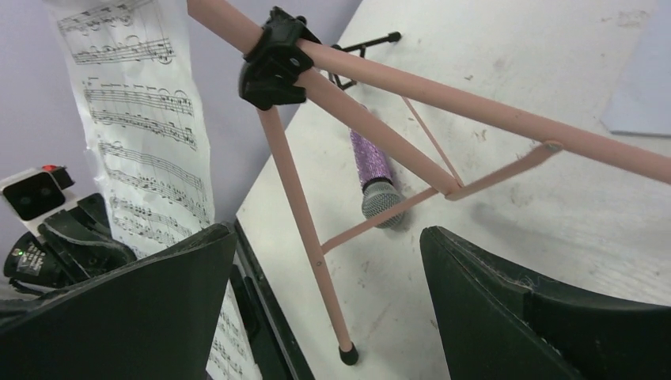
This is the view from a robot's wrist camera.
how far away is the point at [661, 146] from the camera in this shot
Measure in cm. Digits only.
25.4

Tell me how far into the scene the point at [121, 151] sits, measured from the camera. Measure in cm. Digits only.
23.7

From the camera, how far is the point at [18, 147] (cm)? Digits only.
64.6

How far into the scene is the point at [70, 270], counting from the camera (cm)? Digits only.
33.2

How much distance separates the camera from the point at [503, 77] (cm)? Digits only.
39.4

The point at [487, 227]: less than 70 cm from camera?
yes

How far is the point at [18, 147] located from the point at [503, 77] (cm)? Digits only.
83.7

